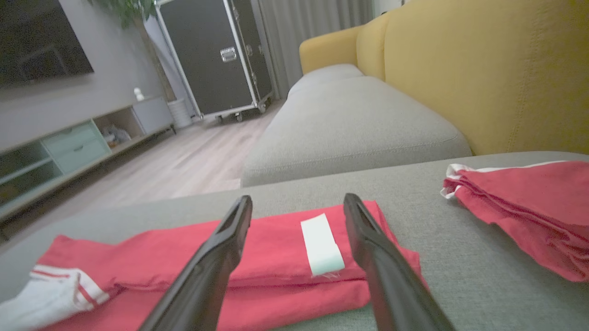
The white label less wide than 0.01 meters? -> No.
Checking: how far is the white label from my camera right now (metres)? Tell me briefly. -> Roughly 0.190 meters from the viewpoint.
